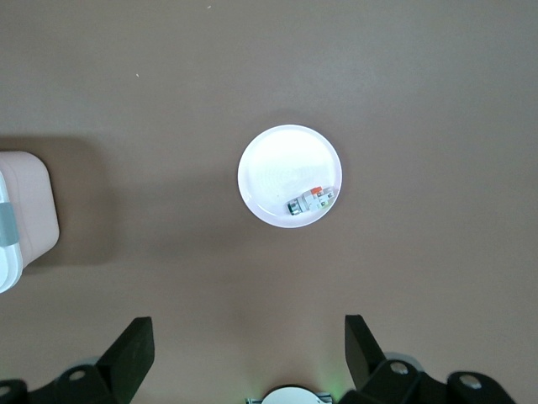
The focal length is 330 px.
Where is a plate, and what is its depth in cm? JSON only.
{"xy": [288, 160], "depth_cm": 58.5}
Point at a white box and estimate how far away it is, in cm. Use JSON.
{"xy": [29, 220], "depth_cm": 53.6}
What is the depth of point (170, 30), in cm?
54.3
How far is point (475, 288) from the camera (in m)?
0.630
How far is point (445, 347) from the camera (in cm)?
66.5
